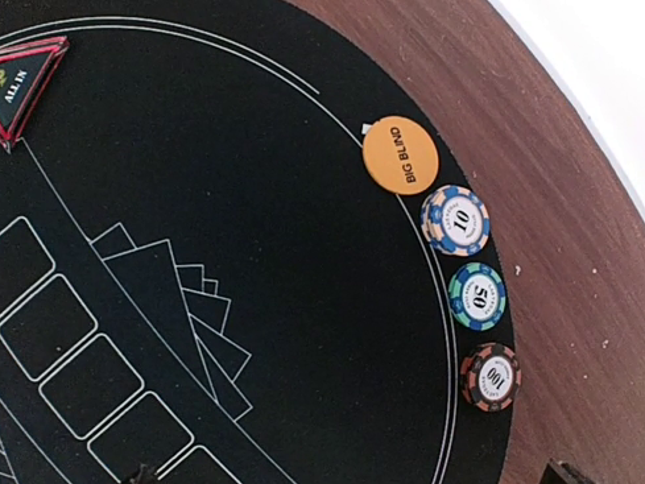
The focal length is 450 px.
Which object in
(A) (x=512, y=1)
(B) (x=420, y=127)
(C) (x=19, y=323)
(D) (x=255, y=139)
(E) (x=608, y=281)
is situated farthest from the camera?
(A) (x=512, y=1)

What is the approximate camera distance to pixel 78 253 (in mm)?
194

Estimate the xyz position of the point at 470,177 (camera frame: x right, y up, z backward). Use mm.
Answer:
(95, 42, -276)

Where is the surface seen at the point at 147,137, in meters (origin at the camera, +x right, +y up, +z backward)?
(-0.090, 0.054, -0.214)

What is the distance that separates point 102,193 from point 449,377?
8.42 inches

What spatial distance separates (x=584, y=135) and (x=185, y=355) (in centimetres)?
34.5

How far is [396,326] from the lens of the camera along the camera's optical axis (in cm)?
24.0

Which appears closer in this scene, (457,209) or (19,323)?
(19,323)

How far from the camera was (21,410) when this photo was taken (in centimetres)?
17.1

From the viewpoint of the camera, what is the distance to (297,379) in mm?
218

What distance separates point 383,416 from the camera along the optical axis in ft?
0.750

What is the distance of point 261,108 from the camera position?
0.776ft

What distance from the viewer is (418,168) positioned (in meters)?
0.256

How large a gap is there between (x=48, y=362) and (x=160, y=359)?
0.186 feet

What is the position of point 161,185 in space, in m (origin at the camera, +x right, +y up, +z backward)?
(-0.080, 0.029, -0.213)

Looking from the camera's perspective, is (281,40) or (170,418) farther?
(281,40)

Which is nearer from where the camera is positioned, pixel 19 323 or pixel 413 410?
pixel 19 323

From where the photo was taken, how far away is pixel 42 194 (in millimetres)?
192

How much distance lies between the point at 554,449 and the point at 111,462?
0.284 meters

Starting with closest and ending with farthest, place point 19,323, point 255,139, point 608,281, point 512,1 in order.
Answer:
point 19,323
point 255,139
point 608,281
point 512,1

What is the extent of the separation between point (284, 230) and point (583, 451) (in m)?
0.277

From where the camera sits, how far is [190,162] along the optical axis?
0.720 feet

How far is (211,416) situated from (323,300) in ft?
0.269
